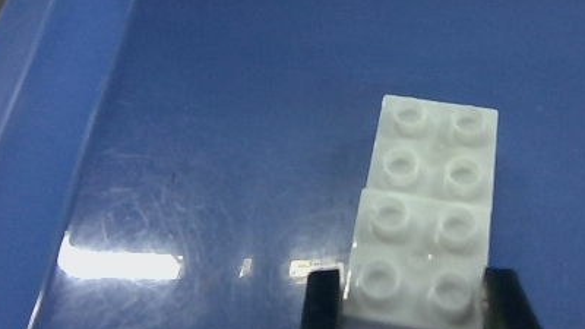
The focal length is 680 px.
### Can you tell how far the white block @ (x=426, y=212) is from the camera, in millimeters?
165 millimeters.

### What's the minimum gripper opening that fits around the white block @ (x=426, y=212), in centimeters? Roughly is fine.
3 centimeters.

